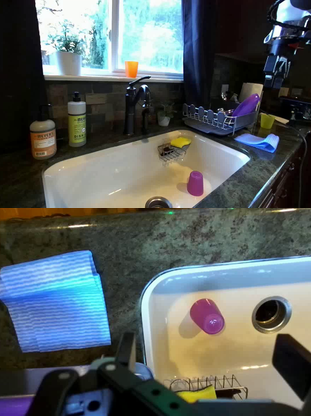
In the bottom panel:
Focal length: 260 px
Input: Looking at the picture, what's the actual width of the purple cup at (207, 316)? In millimetres, please.
Output: 67
Input: Compute the depth of the purple cup at (207, 316) in camera coordinates. In millimetres, please.
Output: 612
Input: Which is the more faraway one, the blue striped cloth at (57, 304) or the yellow sponge at (197, 394)?
Output: yellow sponge
